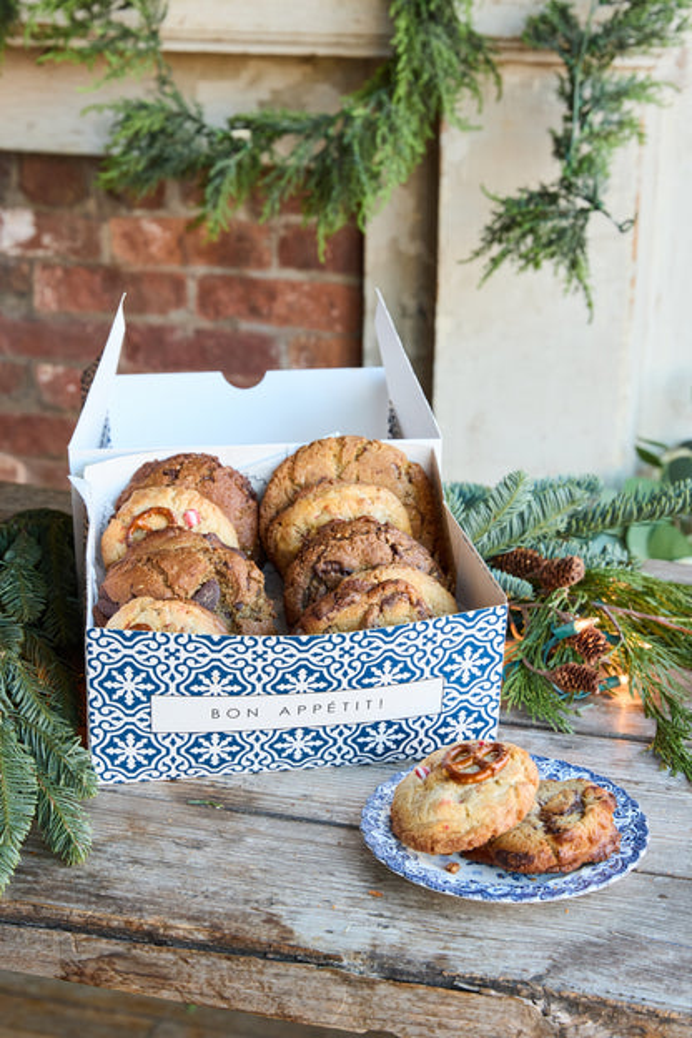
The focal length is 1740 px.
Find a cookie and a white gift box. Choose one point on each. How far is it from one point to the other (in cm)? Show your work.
Cookie: at (356, 471), depth ≈ 116.1 cm
White gift box: at (273, 671), depth ≈ 97.6 cm
Offset across the image ≈ 12.6 cm
Depth offset = 116.1 - 97.6 = 18.5 cm
Total distance = √(offset across the image² + depth offset²) = √(12.6² + 18.5²) = 22.4 cm
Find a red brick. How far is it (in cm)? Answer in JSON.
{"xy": [281, 303], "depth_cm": 190.9}
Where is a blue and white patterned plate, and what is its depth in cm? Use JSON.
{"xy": [494, 875], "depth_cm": 92.5}
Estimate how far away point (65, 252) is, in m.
1.974
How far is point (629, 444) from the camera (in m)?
1.896
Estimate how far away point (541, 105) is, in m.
1.732
